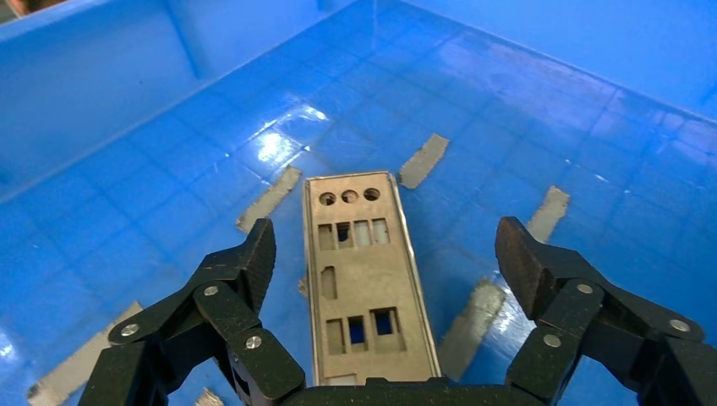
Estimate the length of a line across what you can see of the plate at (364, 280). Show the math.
Actual size ≈ 4.5 cm
Edges: (309, 285), (418, 273)
Apparent size = √((418 - 309)² + (285 - 273)²) = 110 px
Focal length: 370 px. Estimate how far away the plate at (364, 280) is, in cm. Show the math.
Depth = focal length × actual size / apparent size = 370 × 4.5 / 110 = 15.1 cm
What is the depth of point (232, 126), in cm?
22.9
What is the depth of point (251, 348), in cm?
8.6
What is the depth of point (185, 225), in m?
0.187
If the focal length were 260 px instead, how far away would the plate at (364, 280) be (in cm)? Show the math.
Depth = focal length × actual size / apparent size = 260 × 4.5 / 110 = 10.6 cm
